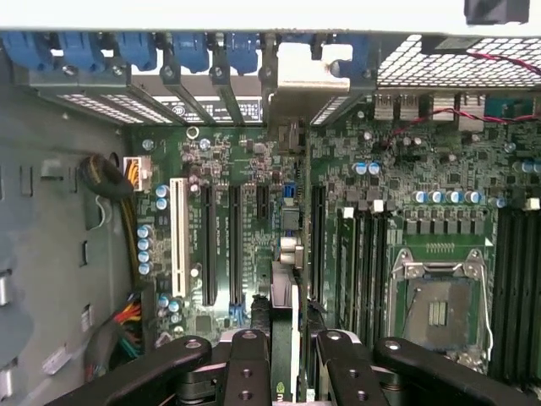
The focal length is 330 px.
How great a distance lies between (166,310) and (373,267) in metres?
0.159

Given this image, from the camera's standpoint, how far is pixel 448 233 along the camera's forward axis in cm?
24.7

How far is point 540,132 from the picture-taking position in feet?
0.811

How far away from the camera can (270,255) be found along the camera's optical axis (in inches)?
9.92

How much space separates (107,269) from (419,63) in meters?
0.220

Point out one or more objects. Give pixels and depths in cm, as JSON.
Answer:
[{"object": "blue plastic slot clips", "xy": [190, 50], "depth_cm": 12.2}, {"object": "gpu", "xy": [283, 292], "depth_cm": 13.6}]

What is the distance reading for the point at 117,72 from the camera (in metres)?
0.134

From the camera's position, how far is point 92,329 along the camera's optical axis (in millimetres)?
199

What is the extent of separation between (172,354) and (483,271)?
25.1 cm

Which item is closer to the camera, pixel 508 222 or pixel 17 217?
pixel 17 217

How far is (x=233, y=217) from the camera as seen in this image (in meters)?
0.246

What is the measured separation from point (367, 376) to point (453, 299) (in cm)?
21.2

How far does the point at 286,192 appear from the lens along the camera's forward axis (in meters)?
0.244

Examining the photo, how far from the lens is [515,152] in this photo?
249mm

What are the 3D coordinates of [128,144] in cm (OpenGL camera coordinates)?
(-10.4, 4.6, -24.3)

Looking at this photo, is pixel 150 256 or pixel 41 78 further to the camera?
pixel 150 256

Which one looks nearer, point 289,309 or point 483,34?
point 483,34

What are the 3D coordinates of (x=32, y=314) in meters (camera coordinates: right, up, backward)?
(-0.107, -0.048, -0.149)
